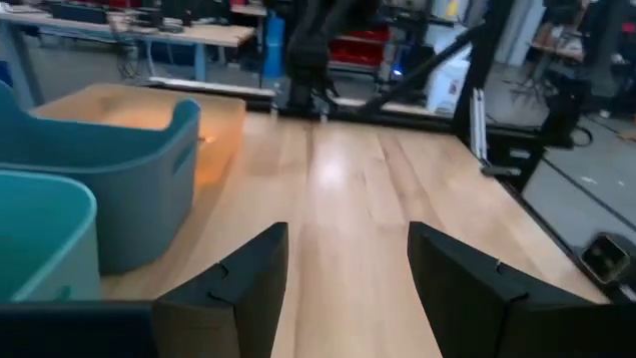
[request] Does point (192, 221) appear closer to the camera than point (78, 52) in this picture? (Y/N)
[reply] Y
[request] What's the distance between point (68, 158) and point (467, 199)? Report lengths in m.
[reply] 0.549 m
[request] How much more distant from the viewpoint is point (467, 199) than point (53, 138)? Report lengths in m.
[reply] 0.093 m
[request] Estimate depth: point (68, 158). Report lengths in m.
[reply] 0.406 m
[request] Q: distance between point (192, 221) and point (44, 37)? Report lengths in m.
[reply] 4.644 m
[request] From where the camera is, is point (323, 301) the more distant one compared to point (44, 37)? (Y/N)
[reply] N
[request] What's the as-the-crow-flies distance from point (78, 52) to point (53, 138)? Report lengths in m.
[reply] 4.282 m
